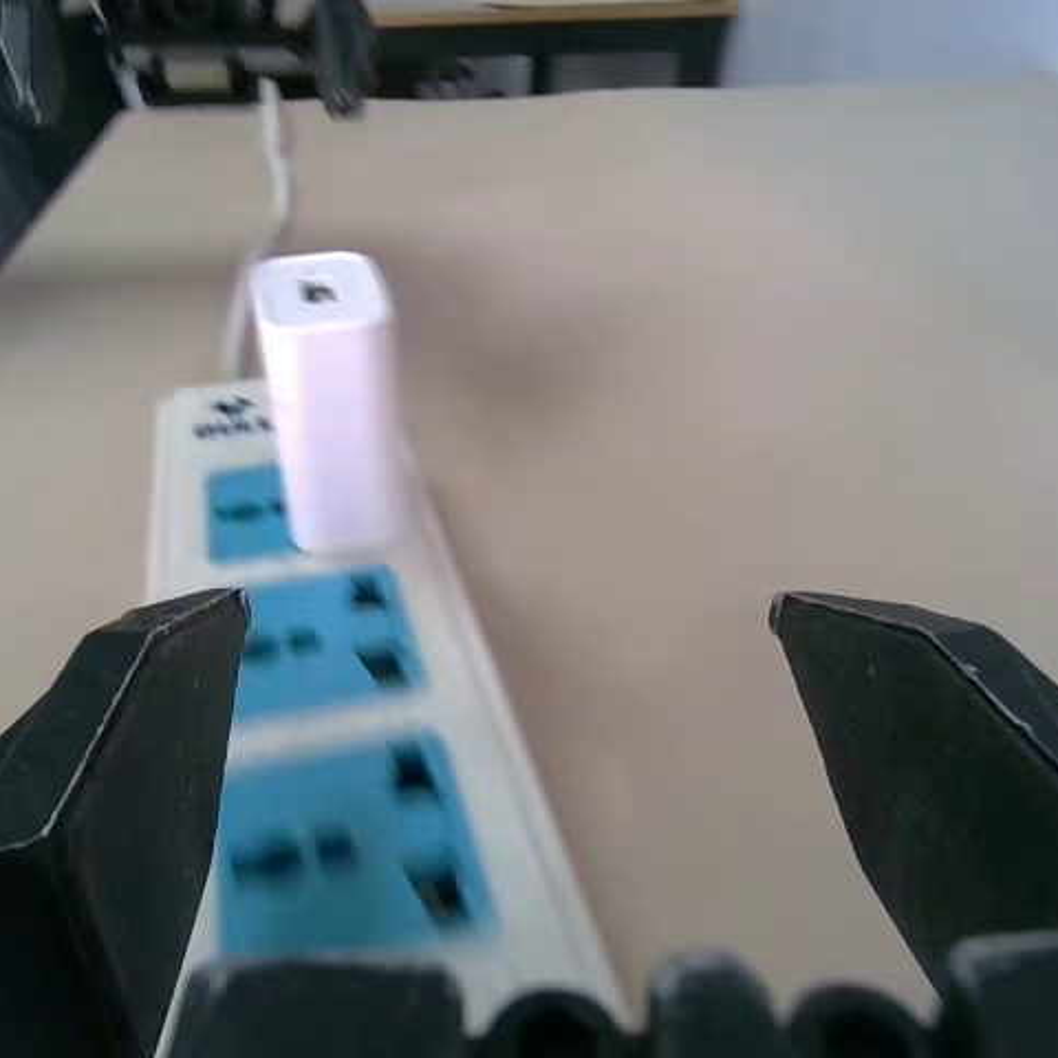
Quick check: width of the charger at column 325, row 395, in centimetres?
Approximately 2.4 cm.

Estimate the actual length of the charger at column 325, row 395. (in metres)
Approximately 0.063 m.

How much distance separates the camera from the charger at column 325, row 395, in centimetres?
Approximately 16.6 cm.

